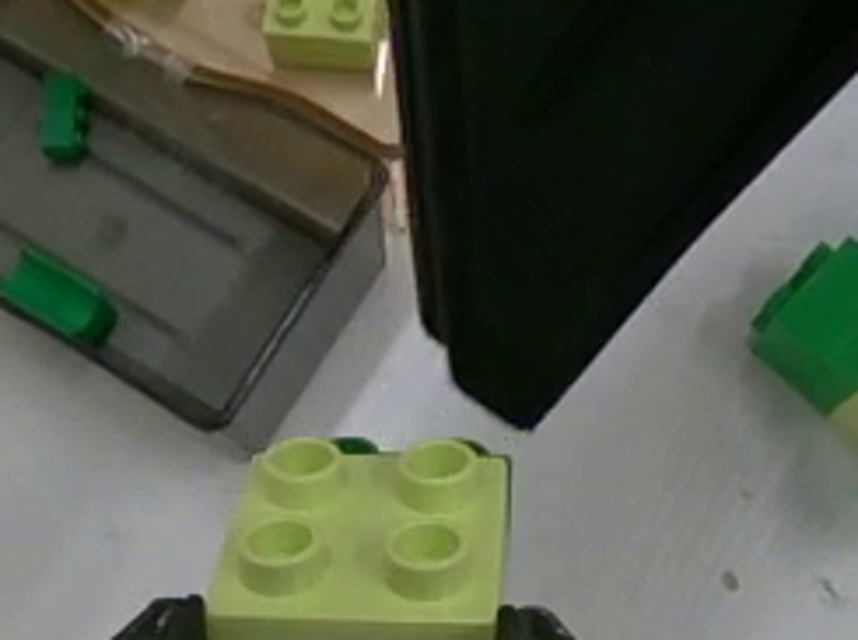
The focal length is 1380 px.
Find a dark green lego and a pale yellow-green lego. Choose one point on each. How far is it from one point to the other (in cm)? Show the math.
Dark green lego: at (61, 89), depth ≈ 40.2 cm
Pale yellow-green lego: at (358, 585), depth ≈ 14.1 cm
Offset in the image plane ≈ 15.9 cm
Depth offset = 40.2 − 14.1 = 26.1 cm
Distance = √(offset in the image plane² + depth offset²) = √(15.9² + 26.1²) = 30.6 cm
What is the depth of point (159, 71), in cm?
36.7
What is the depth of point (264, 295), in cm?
39.7
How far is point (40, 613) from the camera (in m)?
0.39
